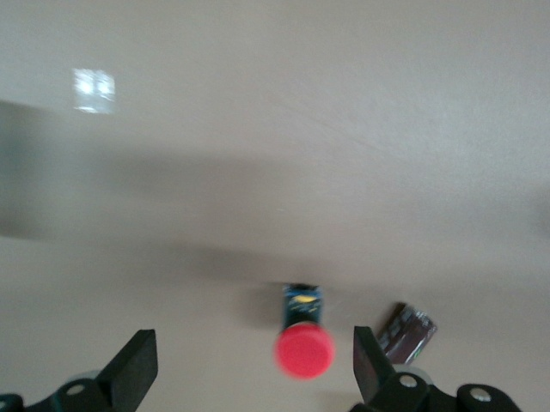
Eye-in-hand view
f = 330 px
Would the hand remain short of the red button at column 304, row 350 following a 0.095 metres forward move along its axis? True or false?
False.
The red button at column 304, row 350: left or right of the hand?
Right.
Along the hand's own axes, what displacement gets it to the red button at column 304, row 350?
Right: 0.027 metres, then down: 0.032 metres, then forward: 0.045 metres.
